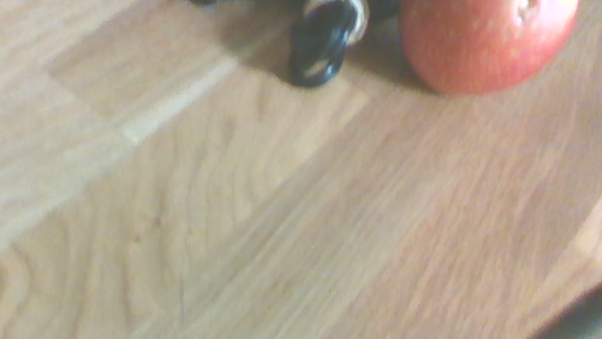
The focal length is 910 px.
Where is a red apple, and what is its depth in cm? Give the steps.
Pixel: (490, 11)
Edge pixels: (400, 19), (574, 19)
Span in pixels = 574 - 400 = 174 px
Real span ≈ 6.6 cm
Depth = focal length * real span / span in pixels = 910 * 6.6 / 174 = 34.5 cm
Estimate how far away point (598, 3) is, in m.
0.46
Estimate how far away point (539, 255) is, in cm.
35.5
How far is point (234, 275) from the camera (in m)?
0.32
